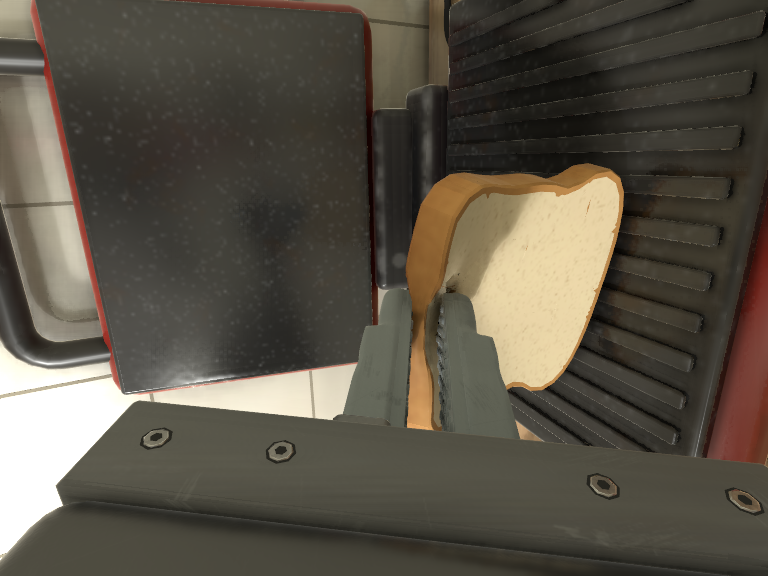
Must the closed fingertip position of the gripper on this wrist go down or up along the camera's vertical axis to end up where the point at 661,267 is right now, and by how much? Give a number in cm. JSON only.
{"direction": "up", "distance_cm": 1.9}

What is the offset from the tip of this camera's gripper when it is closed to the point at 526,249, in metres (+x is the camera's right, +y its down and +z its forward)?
(0.042, -0.025, 0.010)

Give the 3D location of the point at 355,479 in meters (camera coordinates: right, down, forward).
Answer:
(-0.004, 0.029, 0.065)

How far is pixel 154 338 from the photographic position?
0.33 metres

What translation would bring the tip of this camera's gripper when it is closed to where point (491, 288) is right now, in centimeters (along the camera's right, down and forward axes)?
(2.8, -1.0, 1.1)

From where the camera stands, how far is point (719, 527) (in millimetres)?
61

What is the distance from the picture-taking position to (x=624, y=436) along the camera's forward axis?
0.705 feet

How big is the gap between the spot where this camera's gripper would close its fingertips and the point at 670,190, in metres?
0.11

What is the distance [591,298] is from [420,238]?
11.5 cm

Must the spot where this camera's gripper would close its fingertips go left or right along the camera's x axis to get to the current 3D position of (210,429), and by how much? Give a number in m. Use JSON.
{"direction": "left", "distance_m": 0.045}

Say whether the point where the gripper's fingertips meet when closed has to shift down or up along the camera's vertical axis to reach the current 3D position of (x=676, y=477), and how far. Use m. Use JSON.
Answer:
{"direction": "down", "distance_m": 0.020}

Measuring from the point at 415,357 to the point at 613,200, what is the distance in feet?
0.37

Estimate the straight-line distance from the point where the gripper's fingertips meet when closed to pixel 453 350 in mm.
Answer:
41

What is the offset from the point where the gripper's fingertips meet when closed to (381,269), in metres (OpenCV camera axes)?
(-0.018, -0.026, 0.207)

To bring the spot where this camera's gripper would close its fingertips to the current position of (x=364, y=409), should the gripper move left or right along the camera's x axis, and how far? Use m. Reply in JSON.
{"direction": "left", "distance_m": 0.020}

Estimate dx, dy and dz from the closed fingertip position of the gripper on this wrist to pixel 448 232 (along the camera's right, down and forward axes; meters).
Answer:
(0.004, -0.027, -0.031)

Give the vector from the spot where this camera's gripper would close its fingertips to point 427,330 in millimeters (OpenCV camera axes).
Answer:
(0, 6, -4)

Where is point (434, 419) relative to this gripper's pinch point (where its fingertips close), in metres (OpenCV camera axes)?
(0.003, 0.039, -0.003)

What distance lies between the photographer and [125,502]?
0.06 meters

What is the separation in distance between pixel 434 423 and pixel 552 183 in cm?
10.1
